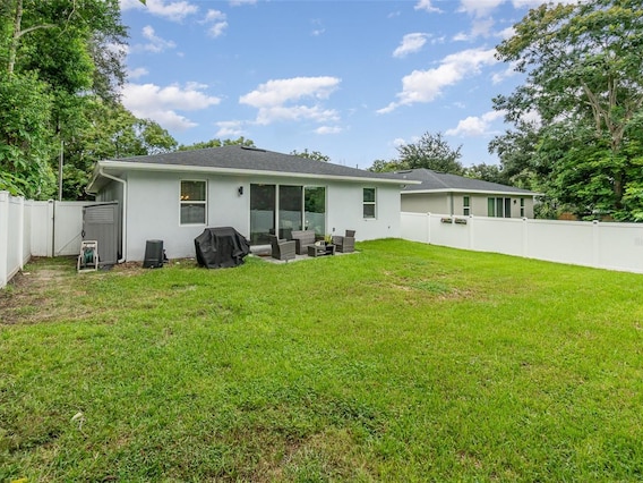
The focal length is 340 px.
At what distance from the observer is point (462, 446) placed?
2.35m

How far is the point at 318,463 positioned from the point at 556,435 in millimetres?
1706

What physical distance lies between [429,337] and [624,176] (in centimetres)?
1448

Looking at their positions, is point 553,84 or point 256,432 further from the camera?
point 553,84

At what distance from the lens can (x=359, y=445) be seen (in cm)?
234

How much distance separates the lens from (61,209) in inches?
395

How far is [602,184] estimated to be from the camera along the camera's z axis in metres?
13.8

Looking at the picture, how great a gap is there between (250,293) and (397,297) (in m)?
2.62

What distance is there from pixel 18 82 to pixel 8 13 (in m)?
5.00

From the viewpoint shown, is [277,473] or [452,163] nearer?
[277,473]

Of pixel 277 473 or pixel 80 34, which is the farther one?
pixel 80 34

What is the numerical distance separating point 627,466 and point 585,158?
15.5 meters

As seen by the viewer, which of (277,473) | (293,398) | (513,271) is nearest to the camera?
(277,473)

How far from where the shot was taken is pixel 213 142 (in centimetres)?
2927

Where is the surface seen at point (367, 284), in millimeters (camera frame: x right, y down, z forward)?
(927, 866, 6989)

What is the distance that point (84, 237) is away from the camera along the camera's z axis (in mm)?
8157

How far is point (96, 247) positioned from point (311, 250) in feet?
17.8

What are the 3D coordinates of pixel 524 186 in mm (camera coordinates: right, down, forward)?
(15527, -4198, 26609)

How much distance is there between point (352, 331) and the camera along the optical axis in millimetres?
4383

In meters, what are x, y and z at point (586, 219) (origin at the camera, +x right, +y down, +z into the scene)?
(11.67, -0.97, 15.37)

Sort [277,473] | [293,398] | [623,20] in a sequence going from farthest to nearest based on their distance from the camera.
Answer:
[623,20]
[293,398]
[277,473]

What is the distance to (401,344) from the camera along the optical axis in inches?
157

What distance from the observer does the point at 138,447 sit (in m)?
2.23
